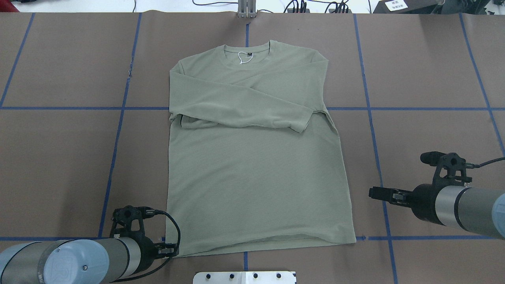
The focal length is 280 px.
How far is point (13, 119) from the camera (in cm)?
86.9
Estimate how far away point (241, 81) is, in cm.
92.8
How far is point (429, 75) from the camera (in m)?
0.951
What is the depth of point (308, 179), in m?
0.818
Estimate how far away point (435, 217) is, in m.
0.511
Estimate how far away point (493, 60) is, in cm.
97.8
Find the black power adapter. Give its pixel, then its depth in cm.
(383, 6), 111.5 cm
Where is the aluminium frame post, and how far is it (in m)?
(246, 8), 0.990 m
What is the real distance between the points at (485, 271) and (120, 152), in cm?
107.7
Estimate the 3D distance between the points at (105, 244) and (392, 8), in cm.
124.2
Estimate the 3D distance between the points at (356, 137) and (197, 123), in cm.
50.3
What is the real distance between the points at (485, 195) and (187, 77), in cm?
82.2
